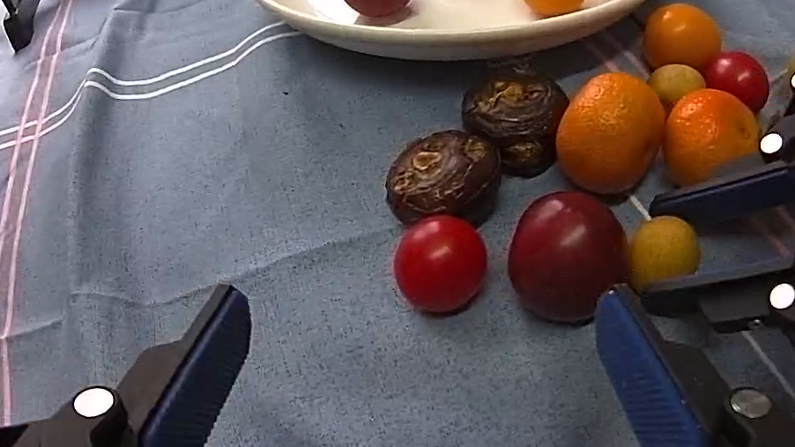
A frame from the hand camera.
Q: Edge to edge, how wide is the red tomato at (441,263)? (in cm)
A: 2.9 centimetres.
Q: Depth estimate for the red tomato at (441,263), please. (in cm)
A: 16.1 centimetres.
